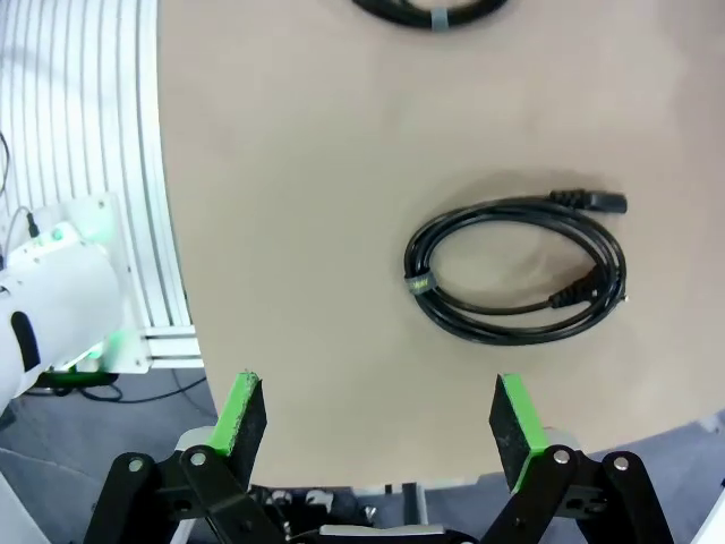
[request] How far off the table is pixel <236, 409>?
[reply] 19.3 centimeters
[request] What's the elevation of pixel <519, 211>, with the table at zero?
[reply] 2.6 centimeters
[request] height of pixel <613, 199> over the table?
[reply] 1.9 centimeters
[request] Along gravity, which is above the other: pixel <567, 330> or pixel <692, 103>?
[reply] pixel <567, 330>
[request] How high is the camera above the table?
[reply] 29.4 centimeters
